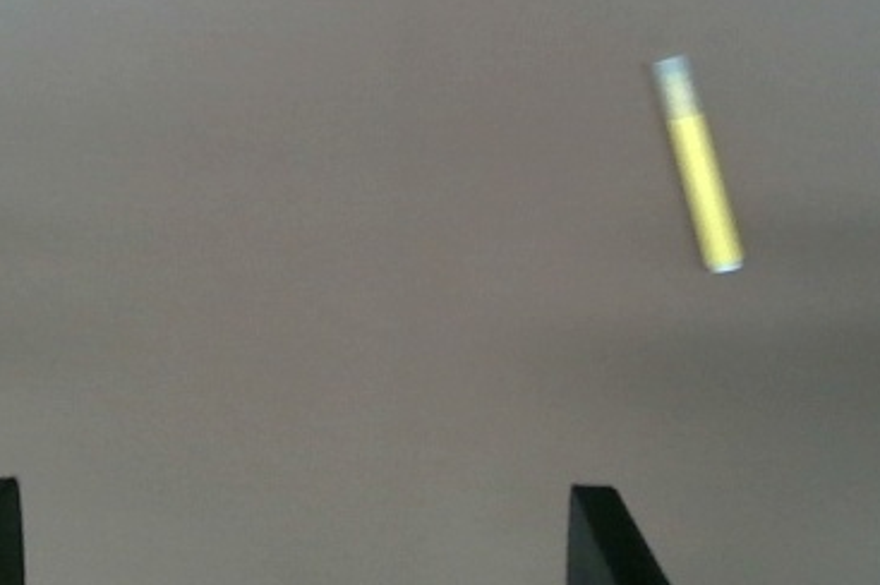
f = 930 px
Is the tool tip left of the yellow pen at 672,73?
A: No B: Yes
B
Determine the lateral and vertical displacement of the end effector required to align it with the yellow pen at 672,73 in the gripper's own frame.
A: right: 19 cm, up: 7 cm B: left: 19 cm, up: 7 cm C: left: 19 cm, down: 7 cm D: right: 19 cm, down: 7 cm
A
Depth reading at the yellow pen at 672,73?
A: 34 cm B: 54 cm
B
